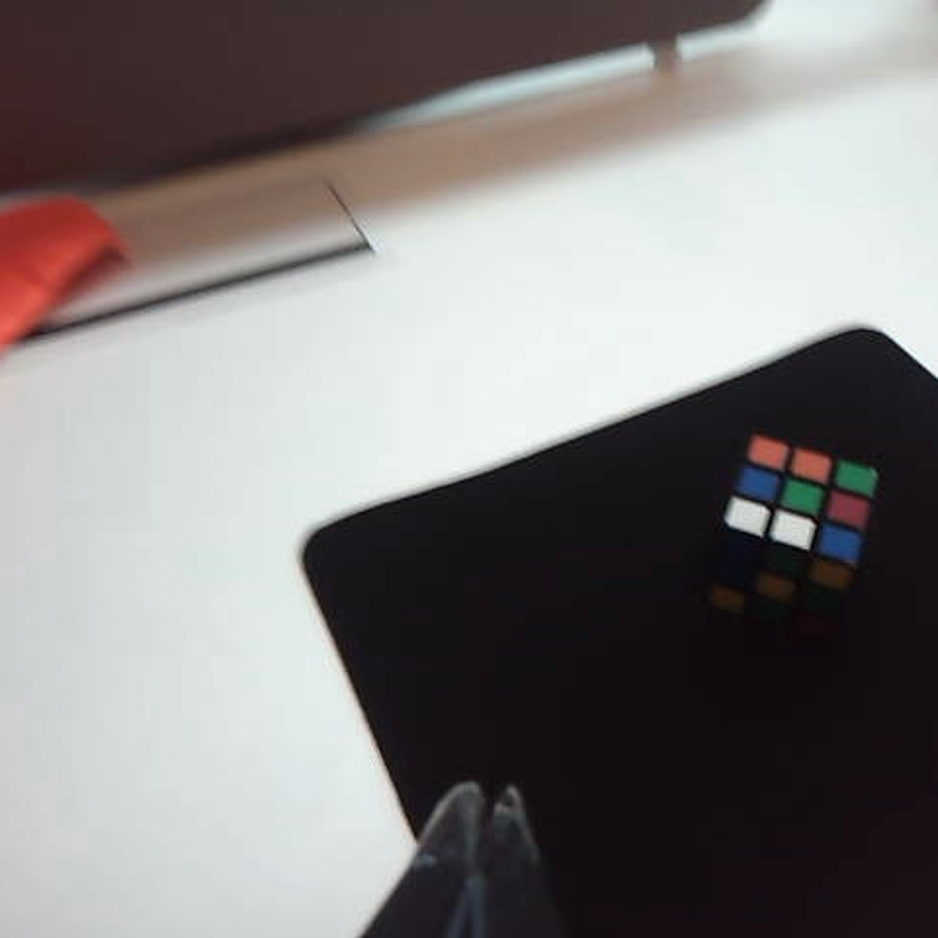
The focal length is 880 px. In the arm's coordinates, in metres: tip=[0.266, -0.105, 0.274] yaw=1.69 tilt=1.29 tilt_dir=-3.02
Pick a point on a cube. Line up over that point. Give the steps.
Cube: pixel (798, 524)
Where the gripper would land: below the image
Gap right in the image ≈ 0.097 m
Gap up in the image ≈ 0.208 m
Image right, in the arm's axes = (cos(yaw), sin(yaw)) = (cos(1.69), sin(1.69)) = (-0.119, 0.993)
Image up, in the arm's axes = (-sin(yaw), cos(yaw)) = (-0.993, -0.119)
Move = gap right · image right + gap up · image up = 0.097 · (-0.119, 0.993) + 0.208 · (-0.993, -0.119) = (-0.218, 0.072) m
New position = tip + move = (0.266, -0.105) + (-0.218, 0.072) = (0.048, -0.033) m
Length of the move = √((-0.218)² + 0.072²) = 0.230 m
Lined up to begin with (within 0.02 m)? 0.230 ≥ 0.02, so no
